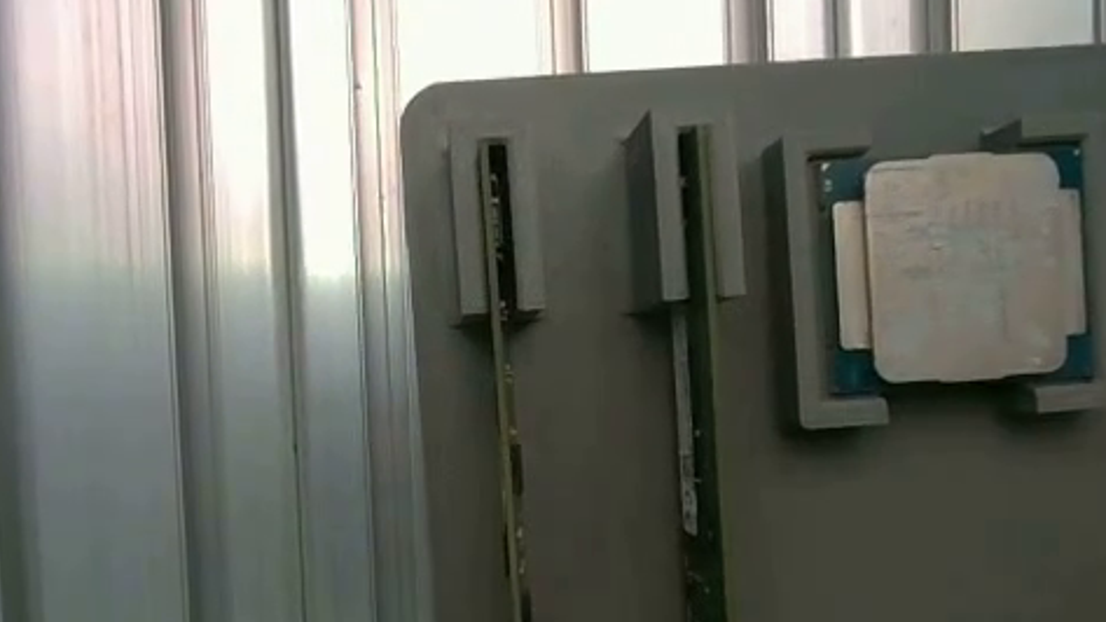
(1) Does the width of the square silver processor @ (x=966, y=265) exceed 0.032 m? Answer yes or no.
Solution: yes
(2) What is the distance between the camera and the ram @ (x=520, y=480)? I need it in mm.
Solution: 180 mm
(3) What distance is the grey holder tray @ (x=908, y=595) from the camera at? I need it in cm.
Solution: 18.9 cm
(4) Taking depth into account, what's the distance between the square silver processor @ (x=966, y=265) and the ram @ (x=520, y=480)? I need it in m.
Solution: 0.095 m
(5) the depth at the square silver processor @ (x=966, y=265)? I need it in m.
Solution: 0.176 m
